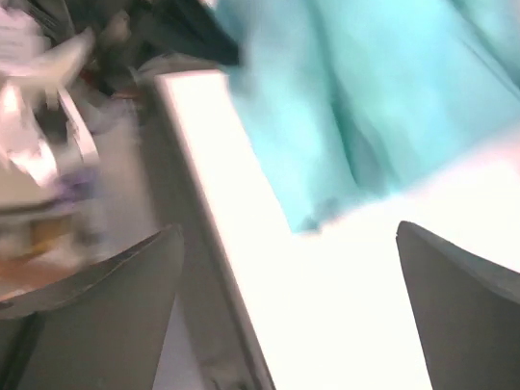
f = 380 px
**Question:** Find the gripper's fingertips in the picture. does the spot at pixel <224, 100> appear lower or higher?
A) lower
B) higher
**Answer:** B) higher

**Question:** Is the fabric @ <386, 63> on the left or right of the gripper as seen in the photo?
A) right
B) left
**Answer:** A) right

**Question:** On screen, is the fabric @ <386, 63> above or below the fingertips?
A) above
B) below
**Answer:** A) above

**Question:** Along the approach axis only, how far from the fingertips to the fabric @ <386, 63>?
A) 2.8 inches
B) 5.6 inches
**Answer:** B) 5.6 inches

